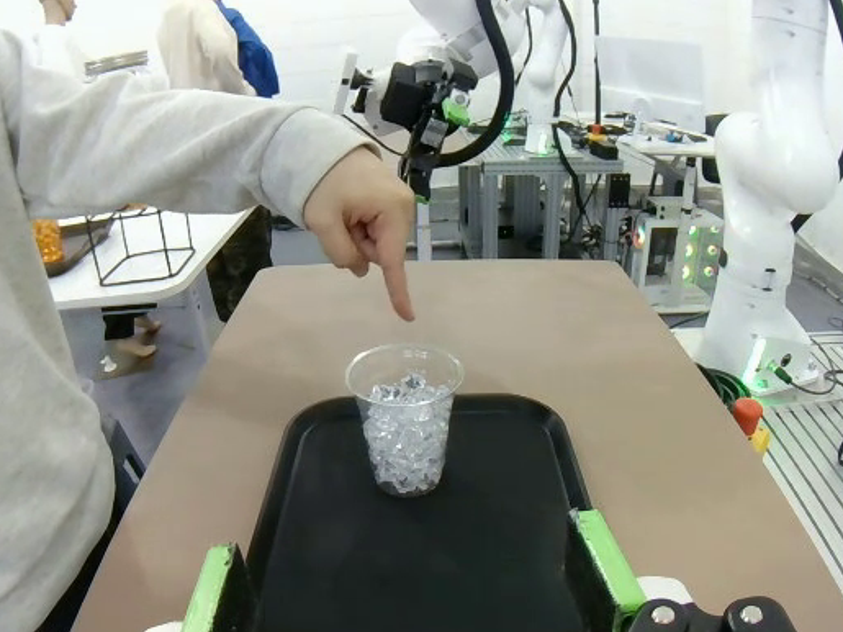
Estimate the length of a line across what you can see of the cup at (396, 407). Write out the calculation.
Physical size ≈ 12.2 cm
Edge pixels: (379, 487), (411, 345)
Apparent size = √((411 - 379)² + (487 - 345)²) = 146 px
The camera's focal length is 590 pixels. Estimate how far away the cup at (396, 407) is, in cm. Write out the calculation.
Distance from the camera = focal length × physical size / apparent size = 590 × 12.2 / 146 = 49.3 cm
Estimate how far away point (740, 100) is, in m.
3.665
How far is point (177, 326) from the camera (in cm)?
268.1
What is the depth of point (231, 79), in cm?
191.9
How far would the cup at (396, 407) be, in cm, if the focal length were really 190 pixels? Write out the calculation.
Distance from the camera = focal length × physical size / apparent size = 190 × 12.2 / 146 = 15.9 cm
